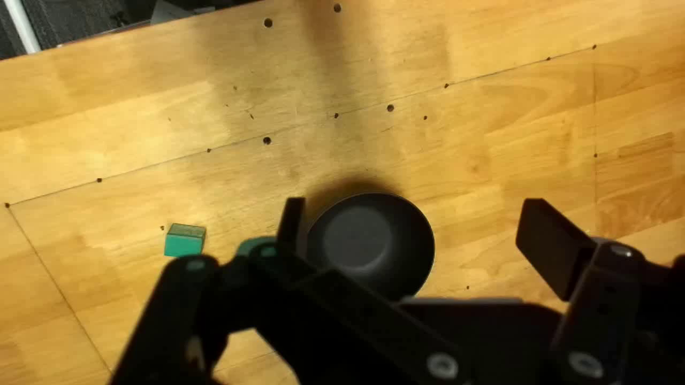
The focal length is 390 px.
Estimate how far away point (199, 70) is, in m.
0.441
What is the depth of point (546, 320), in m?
0.090
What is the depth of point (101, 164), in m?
0.455
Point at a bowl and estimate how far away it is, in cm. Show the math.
Pixel: (358, 238)
Edges: (321, 214), (432, 265)
Apparent size = √((432 - 321)² + (265 - 214)²) = 122 px
Actual size ≈ 15.7 cm
Distance from the camera = focal length · actual size / apparent size = 390 · 15.7 / 122 = 50.2 cm
